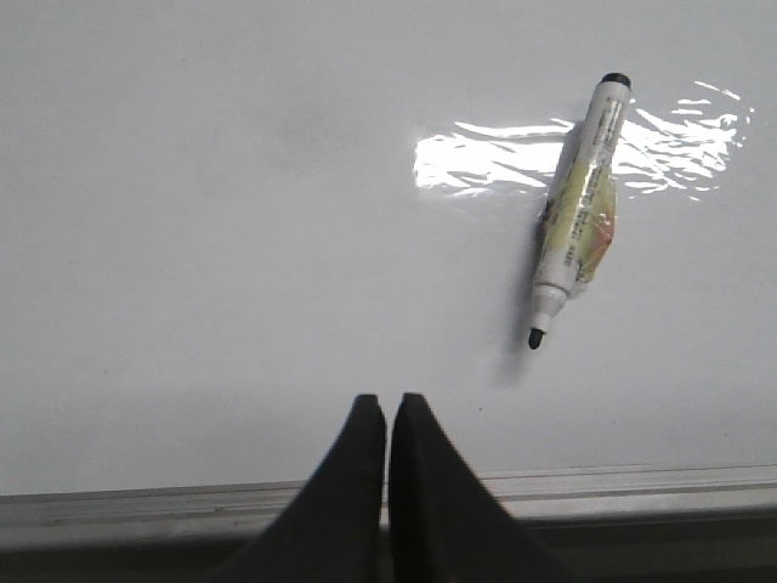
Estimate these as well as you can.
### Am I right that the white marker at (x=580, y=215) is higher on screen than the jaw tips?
yes

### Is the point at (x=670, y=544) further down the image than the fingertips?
yes

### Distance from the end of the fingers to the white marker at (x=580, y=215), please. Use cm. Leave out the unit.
16.1

